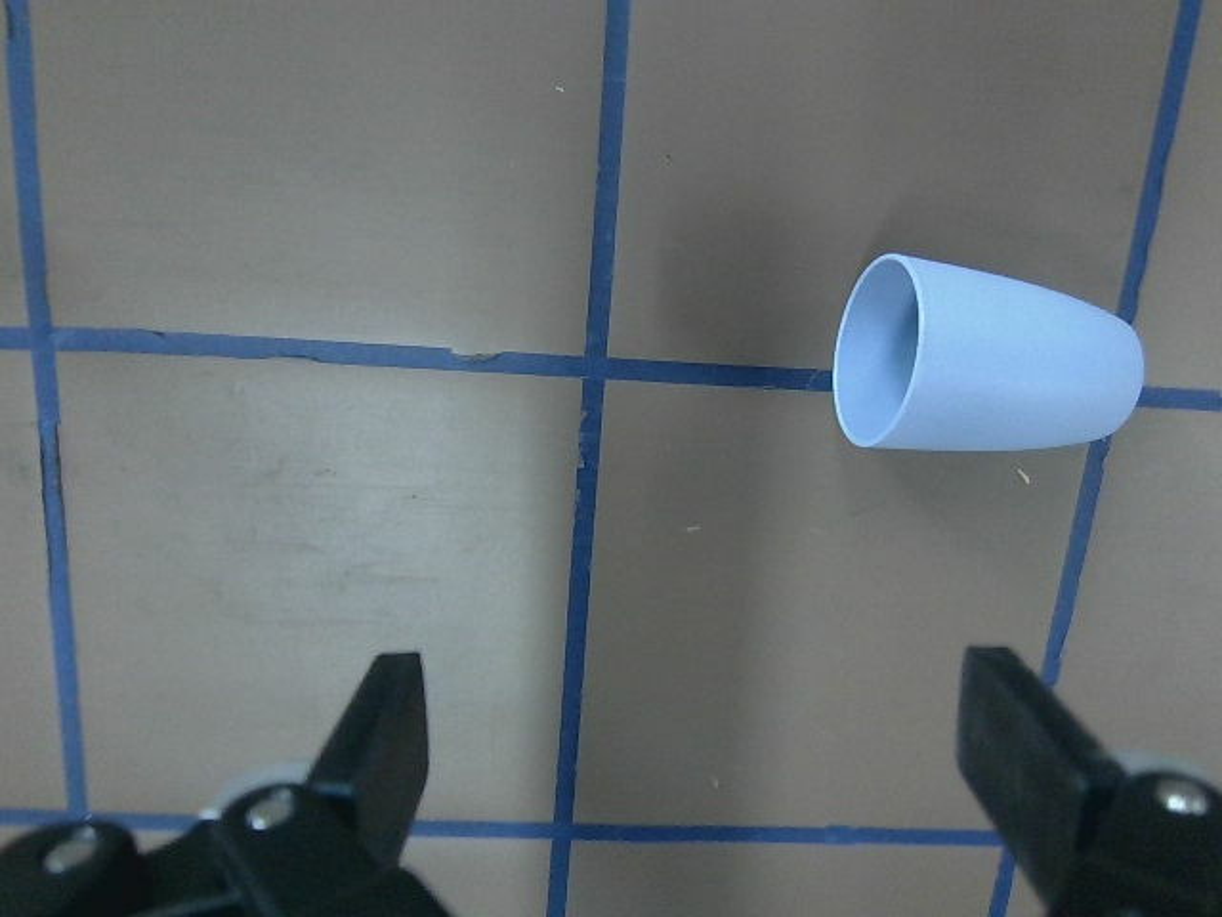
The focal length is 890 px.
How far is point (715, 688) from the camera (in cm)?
43.8
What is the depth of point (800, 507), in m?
0.418
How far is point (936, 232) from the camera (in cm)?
39.0
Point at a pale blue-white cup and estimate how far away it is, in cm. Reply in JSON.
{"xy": [957, 358], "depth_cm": 32.7}
